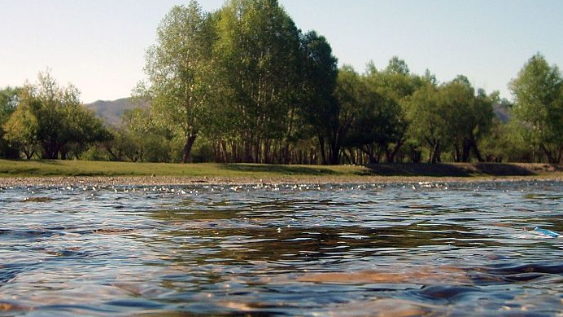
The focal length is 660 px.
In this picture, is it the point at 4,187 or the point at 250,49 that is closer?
the point at 4,187

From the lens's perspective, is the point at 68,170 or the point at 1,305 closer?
the point at 1,305

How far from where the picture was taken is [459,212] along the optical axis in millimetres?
16680

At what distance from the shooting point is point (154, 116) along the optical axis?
6279 centimetres

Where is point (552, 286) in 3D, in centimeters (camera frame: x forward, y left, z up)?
(579, -222, -105)

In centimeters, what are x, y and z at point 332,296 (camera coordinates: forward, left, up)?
(514, -38, -104)

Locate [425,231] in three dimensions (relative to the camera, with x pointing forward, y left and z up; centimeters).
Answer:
(1116, -232, -117)

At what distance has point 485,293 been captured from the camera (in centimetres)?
539

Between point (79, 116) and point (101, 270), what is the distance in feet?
244

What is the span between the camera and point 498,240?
376 inches

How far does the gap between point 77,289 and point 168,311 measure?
45.3 inches

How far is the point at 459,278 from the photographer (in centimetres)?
609

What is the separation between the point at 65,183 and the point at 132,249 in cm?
2970

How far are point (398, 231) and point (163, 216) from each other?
5.21 metres

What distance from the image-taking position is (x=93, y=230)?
34.6 feet

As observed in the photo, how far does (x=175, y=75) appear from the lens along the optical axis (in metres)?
63.0

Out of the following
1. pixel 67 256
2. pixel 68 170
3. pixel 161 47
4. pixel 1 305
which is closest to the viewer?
pixel 1 305

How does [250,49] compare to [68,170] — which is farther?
[250,49]

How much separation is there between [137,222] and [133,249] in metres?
4.47

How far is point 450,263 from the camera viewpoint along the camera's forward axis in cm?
703

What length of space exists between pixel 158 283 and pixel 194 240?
3490 mm

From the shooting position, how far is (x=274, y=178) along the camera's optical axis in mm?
50042

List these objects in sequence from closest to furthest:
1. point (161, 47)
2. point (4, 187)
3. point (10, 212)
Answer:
point (10, 212) → point (4, 187) → point (161, 47)
